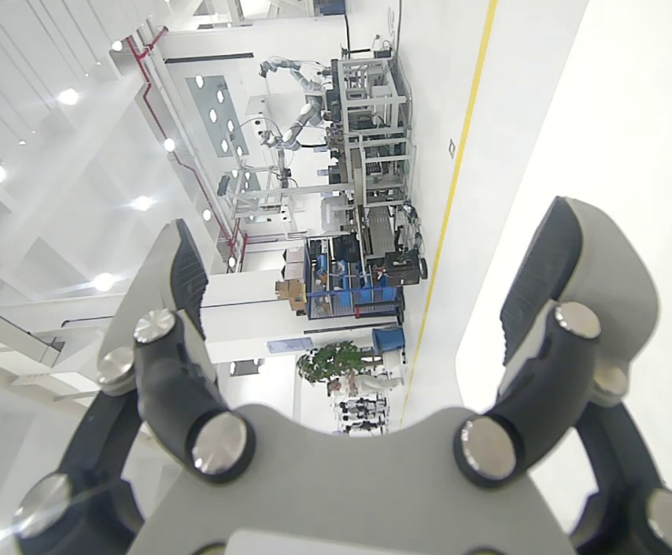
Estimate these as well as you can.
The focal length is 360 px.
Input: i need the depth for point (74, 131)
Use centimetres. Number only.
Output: 408.7
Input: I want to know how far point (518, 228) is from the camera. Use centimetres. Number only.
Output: 45.6
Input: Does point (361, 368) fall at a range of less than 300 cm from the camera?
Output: No.
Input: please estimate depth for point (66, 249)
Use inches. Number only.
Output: 184.3
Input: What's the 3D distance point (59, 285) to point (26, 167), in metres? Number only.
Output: 1.656
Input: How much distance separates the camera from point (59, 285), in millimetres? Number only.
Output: 4942
